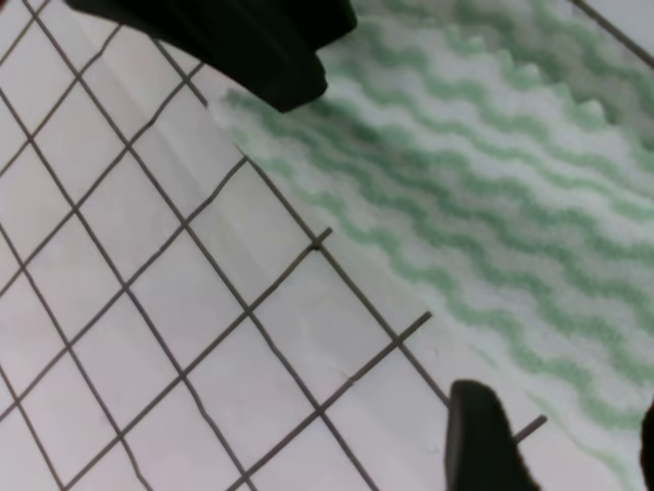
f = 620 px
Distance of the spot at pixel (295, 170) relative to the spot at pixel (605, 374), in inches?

5 in

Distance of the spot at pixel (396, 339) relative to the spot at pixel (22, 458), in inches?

7 in

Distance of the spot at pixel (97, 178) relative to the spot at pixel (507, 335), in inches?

8 in

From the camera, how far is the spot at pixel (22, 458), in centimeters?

29 cm

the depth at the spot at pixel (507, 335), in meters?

0.20 m

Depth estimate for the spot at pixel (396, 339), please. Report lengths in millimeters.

224 mm

